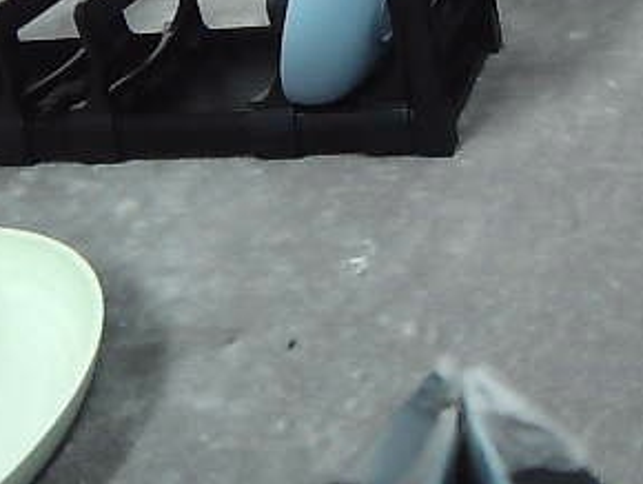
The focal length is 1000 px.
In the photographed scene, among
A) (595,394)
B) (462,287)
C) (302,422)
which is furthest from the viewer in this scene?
(462,287)

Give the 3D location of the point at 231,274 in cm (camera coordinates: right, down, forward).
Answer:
(-3.4, 1.2, 39.6)

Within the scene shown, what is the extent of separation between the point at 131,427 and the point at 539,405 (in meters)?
0.132

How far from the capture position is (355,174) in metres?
0.437

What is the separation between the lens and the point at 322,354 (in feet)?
1.124

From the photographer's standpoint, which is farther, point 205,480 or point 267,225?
point 267,225

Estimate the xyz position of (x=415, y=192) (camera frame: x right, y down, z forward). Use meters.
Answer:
(0.039, -0.021, 0.413)

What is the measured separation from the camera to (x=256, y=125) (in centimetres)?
46.2

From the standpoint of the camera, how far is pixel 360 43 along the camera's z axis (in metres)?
0.402

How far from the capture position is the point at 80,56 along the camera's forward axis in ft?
1.768

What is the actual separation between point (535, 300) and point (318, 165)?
0.147 meters

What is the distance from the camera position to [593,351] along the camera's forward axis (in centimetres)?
30.9

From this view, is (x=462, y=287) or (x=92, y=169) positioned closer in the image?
(x=462, y=287)

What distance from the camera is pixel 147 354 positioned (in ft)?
1.212

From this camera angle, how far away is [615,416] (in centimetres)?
28.5

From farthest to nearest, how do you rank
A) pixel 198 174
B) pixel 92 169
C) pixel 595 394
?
pixel 92 169
pixel 198 174
pixel 595 394

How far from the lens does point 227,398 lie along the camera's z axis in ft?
1.107

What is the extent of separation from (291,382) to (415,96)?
0.150m

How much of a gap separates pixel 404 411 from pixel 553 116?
1.136 feet

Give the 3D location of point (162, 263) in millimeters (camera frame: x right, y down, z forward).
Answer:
(-63, 8, 417)

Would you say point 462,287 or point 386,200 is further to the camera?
point 386,200

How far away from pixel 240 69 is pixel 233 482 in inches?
11.39

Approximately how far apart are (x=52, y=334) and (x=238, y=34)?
0.243m
